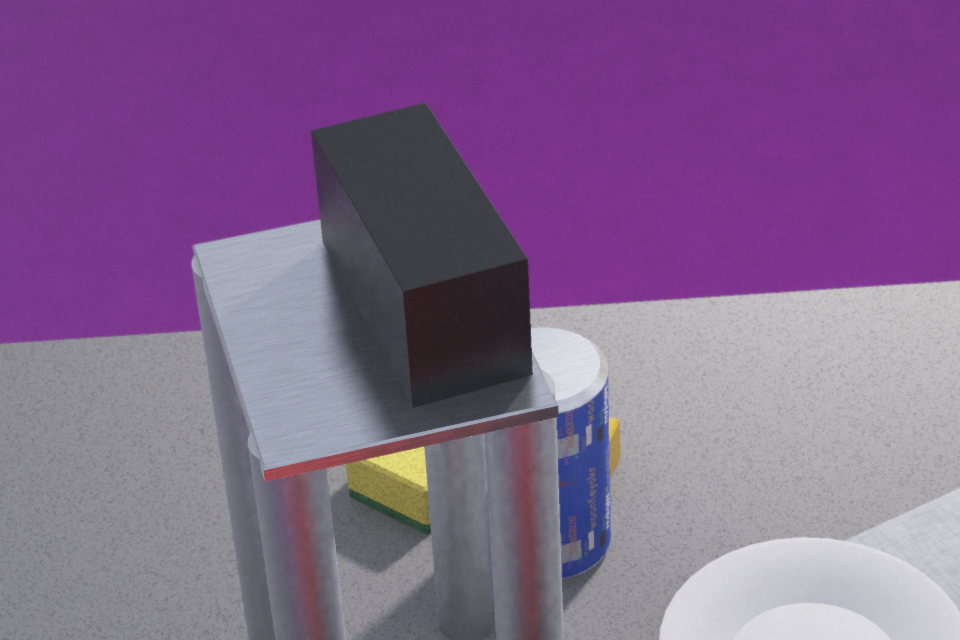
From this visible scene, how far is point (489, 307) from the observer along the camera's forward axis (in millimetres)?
942

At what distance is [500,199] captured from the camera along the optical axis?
2.906 metres

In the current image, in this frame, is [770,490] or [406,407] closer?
[406,407]

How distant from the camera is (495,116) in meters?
3.047

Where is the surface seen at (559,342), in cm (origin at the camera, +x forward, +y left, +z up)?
(120.0, -4.0, -1.1)

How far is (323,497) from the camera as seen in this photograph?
960 mm

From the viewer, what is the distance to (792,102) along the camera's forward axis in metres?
3.041

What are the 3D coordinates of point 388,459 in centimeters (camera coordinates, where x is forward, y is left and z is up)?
(127.0, 4.9, -7.4)

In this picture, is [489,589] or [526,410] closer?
[526,410]

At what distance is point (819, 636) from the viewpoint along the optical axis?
1196 millimetres

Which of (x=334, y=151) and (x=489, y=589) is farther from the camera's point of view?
(x=489, y=589)

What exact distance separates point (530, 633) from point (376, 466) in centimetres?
25.2

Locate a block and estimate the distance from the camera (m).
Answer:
(423, 254), 0.940 m

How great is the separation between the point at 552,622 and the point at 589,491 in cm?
17.9

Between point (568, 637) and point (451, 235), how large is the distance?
33.0 cm

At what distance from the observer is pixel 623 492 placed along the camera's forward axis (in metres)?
1.291

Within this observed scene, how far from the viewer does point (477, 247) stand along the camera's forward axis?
94.2cm

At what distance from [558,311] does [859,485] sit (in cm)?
22.4
